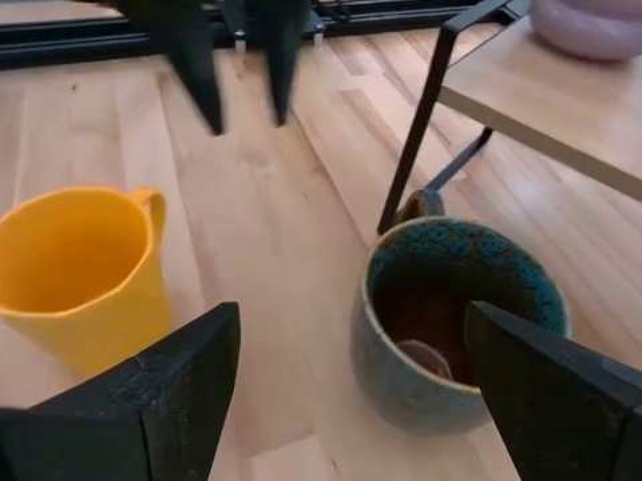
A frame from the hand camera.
> Hey, can you tell whether the handle @ 143,195 is left or right of the gripper in this picture?
Left.
> Is the dark teal-glazed mug @ 444,262 to the right of the gripper? Return a boolean.
True
